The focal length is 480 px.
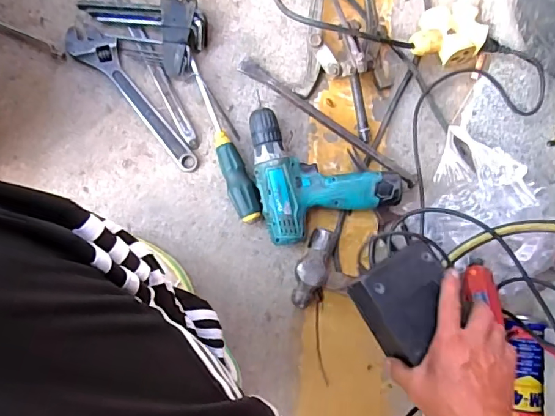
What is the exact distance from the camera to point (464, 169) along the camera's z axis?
671 mm

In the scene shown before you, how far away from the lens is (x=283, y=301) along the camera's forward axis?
67.0 cm

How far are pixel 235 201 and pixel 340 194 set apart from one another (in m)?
0.144

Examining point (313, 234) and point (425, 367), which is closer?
point (425, 367)

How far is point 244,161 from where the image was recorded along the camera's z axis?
66.4 cm

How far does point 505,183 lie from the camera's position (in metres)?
0.638

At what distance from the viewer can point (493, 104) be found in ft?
2.335

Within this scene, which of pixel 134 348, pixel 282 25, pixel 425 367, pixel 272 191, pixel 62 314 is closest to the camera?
pixel 62 314

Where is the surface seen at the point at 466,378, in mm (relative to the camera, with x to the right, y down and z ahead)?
(176, 159, 443)

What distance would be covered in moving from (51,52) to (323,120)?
1.255 ft

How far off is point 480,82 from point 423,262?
1.169 ft

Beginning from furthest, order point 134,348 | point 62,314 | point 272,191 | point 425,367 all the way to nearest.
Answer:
point 272,191 > point 425,367 > point 134,348 > point 62,314

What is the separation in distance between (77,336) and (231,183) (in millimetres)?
402

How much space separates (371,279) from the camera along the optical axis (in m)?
0.507

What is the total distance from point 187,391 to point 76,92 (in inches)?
19.17

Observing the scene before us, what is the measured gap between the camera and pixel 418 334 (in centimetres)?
49.7

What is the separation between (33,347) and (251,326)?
1.470 ft

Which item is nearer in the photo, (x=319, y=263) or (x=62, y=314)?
(x=62, y=314)

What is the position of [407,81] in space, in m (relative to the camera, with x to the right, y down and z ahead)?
(0.196, -0.191, 0.719)

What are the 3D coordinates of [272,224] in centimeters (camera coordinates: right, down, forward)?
(-0.6, 2.2, 63.4)

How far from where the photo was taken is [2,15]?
2.067 feet

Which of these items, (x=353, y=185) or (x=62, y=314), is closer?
(x=62, y=314)

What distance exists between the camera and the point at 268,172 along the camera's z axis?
630 millimetres
